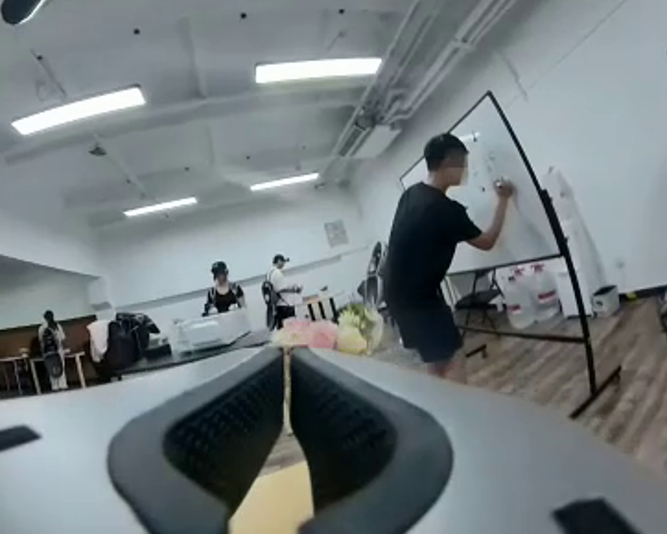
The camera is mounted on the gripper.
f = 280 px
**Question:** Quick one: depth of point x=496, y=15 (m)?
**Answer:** 1.80

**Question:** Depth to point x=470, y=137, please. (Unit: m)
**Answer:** 1.47

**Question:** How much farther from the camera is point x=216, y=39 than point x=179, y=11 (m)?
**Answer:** 0.48

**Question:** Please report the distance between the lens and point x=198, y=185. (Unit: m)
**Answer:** 4.80

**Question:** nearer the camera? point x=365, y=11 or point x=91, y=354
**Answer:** point x=91, y=354

